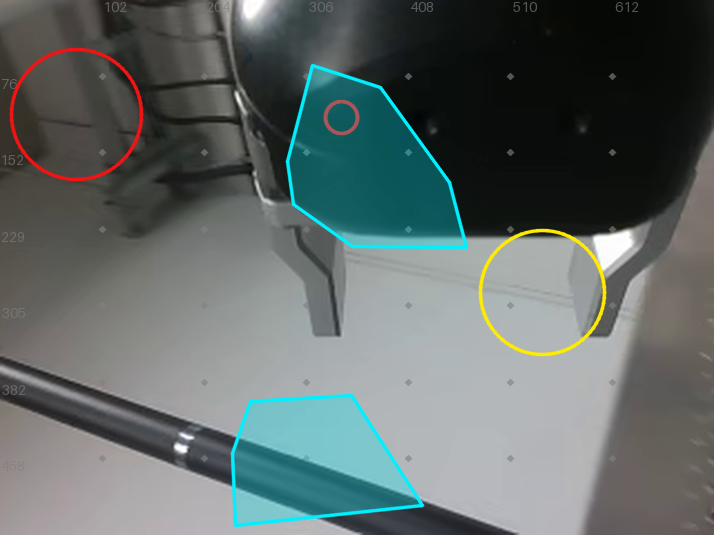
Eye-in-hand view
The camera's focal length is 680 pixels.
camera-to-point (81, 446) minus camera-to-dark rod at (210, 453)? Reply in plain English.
The camera's distance to point (81, 446) is greater than its distance to the dark rod at (210, 453) by 96 centimetres.
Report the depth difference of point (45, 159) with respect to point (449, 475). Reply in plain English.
The camera's distance to point (45, 159) is greater than its distance to point (449, 475) by 129 centimetres.
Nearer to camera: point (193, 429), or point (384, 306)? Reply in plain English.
Between point (193, 429) and point (384, 306), the one that comes first in depth is point (193, 429).
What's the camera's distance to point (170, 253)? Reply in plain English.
Along the camera's viewing axis, point (170, 253) is 191 centimetres out.
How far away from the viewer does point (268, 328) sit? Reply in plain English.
The camera's distance to point (268, 328) comes out to 160 centimetres.
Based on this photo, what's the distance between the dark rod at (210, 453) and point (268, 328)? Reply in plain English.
A straight line from the dark rod at (210, 453) to point (268, 328) would be 116 centimetres long.
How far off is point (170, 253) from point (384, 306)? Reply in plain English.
The actual distance between point (384, 306) and point (170, 253) is close to 65 centimetres.
